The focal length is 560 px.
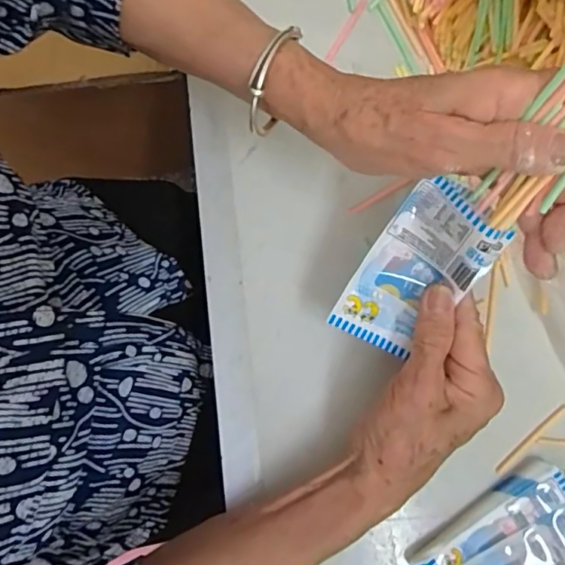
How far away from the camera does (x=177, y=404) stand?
1.458 feet

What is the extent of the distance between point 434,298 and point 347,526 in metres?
0.133

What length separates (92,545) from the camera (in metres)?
0.411

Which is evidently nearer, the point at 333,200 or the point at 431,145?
the point at 431,145

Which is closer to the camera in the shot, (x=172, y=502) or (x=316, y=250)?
(x=316, y=250)

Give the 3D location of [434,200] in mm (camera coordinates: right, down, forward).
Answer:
(79, -43, 293)

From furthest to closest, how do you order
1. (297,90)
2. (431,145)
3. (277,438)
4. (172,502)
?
1. (172,502)
2. (277,438)
3. (297,90)
4. (431,145)

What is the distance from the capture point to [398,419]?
0.976 feet

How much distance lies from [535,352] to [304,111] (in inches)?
9.34

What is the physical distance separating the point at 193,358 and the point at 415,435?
225mm

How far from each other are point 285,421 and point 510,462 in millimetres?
150

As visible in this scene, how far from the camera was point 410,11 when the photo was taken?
429mm

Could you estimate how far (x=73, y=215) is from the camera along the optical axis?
1.452ft

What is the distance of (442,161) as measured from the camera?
24.7 cm

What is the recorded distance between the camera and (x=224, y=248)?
15.45 inches

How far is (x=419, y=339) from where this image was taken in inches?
11.99

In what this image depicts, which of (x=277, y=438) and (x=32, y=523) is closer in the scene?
(x=32, y=523)

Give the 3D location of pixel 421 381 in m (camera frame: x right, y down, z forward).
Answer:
(0.073, 0.052, 0.297)

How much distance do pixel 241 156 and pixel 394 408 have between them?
0.209 meters

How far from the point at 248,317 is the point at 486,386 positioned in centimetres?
16.1

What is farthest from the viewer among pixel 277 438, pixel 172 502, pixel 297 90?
pixel 172 502

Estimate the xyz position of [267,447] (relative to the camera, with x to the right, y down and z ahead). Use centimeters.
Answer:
(-1.0, 11.0, 37.6)

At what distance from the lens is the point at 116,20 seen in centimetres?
32.1
